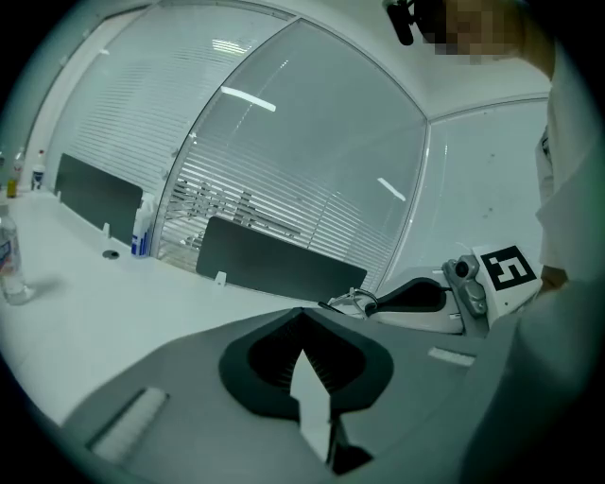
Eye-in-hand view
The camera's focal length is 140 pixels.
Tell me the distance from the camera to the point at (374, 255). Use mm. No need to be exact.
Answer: 802 mm
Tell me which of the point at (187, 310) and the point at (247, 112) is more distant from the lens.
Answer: the point at (247, 112)
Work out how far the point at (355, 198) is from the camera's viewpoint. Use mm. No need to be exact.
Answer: 680 mm
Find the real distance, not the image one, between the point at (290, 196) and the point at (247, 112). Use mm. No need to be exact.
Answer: 395 mm
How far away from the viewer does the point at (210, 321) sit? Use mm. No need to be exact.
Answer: 329 mm
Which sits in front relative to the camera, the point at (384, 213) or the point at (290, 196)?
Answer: the point at (290, 196)
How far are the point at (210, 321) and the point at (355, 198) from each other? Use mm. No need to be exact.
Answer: 771 mm
